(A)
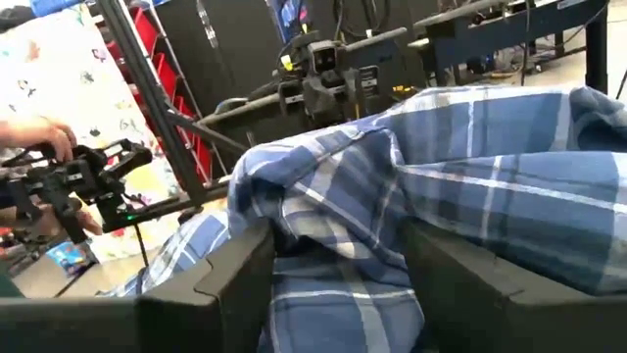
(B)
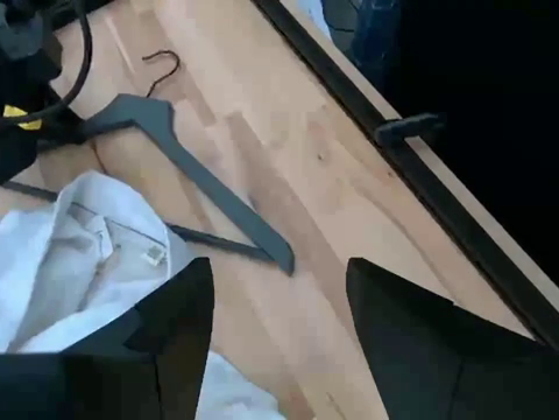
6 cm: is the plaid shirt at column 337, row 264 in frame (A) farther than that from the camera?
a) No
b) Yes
b) Yes
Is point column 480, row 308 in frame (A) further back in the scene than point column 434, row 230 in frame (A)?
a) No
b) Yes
a) No
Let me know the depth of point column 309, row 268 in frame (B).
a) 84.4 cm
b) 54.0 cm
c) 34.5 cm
c) 34.5 cm
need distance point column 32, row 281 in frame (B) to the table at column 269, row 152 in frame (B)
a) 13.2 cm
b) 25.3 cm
b) 25.3 cm
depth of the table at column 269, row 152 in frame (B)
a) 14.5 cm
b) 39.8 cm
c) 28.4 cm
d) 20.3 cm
b) 39.8 cm
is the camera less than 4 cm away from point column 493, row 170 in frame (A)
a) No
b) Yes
a) No
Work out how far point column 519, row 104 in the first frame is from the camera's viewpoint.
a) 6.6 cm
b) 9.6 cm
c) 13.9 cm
b) 9.6 cm
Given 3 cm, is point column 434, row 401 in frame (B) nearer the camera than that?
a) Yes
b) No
b) No
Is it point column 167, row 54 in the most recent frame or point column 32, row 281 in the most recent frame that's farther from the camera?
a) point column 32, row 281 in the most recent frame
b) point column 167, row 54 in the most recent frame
b) point column 167, row 54 in the most recent frame
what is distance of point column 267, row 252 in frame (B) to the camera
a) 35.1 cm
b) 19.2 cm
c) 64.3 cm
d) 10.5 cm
a) 35.1 cm
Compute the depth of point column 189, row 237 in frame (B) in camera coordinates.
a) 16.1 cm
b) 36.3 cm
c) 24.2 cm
b) 36.3 cm
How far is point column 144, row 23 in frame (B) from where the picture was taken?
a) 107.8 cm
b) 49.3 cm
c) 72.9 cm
b) 49.3 cm
